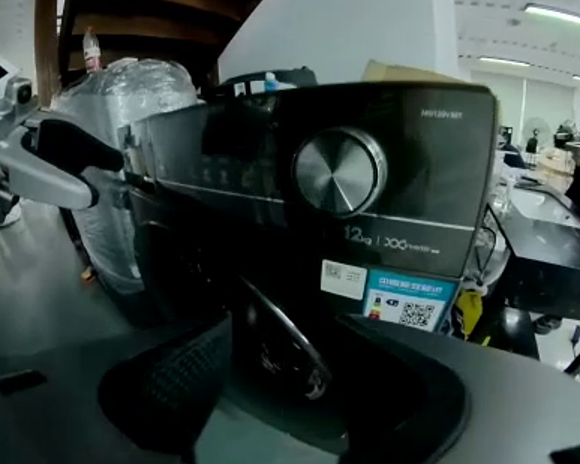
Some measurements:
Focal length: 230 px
(1) how far away is the spot at (364, 5) from the camera in this shot
I need it in inches.
Solution: Somewhere near 38.2 inches.
(2) How much farther into the scene does the spot at (129, 80) lie than the control knob at (337, 168)? I need it in inches.
Solution: The spot at (129, 80) is 16.0 inches farther back.
(3) What's the camera's distance to the spot at (462, 205)? I need it in inches.
Solution: Estimated at 5.3 inches.
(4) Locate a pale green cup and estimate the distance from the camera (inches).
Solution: This image doesn't seem to have a pale green cup in it.
